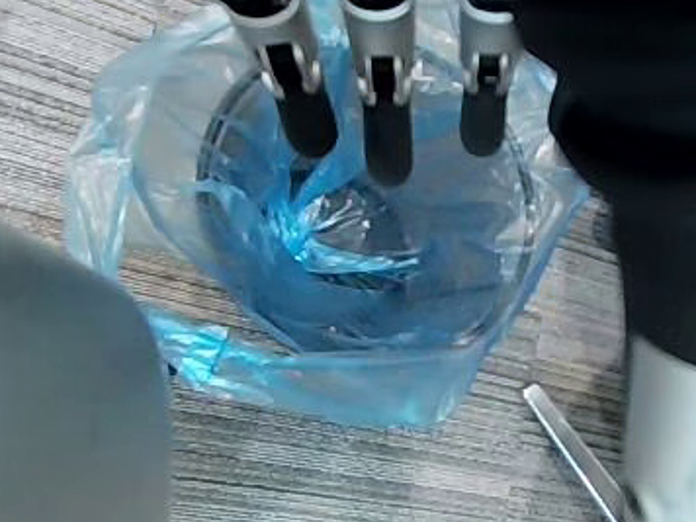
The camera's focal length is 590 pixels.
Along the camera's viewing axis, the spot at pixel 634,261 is 6 cm out.
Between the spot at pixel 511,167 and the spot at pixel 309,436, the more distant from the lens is the spot at pixel 309,436.
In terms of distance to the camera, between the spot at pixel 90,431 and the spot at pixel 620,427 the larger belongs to the spot at pixel 620,427.
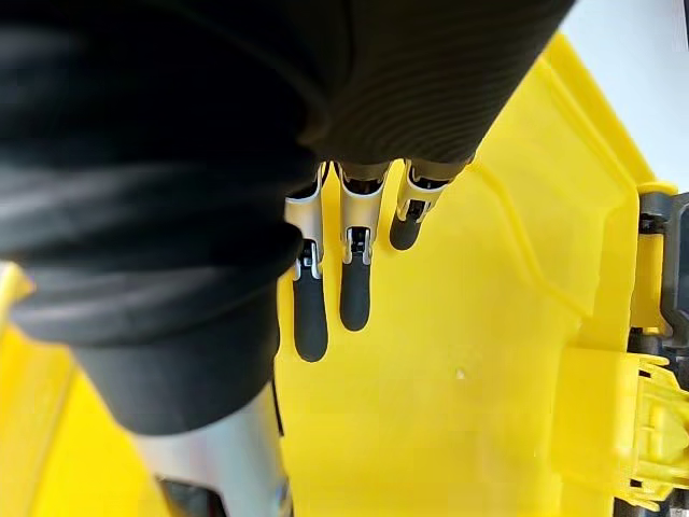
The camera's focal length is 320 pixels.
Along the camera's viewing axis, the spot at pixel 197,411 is 6 cm out.
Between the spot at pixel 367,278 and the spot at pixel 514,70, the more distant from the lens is the spot at pixel 367,278.
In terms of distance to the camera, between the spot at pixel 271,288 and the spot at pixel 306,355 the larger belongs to the spot at pixel 306,355.
